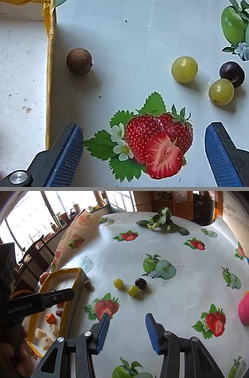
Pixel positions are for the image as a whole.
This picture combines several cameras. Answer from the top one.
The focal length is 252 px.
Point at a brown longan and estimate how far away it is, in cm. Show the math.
Position in the image: (79, 61)
Opposite edges: (78, 48), (80, 76)
Size in pixels = √((80 - 78)² + (76 - 48)²) = 28 px
Physical size ≈ 2.2 cm
Depth = focal length · physical size / size in pixels = 252 · 2.2 / 28 = 19.8 cm
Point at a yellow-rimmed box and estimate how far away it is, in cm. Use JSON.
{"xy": [52, 23], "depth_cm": 17.6}
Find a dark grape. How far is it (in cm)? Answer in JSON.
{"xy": [231, 73], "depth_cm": 23.3}
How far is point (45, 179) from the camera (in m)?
0.07
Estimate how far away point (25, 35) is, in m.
0.20
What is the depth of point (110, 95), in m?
0.21
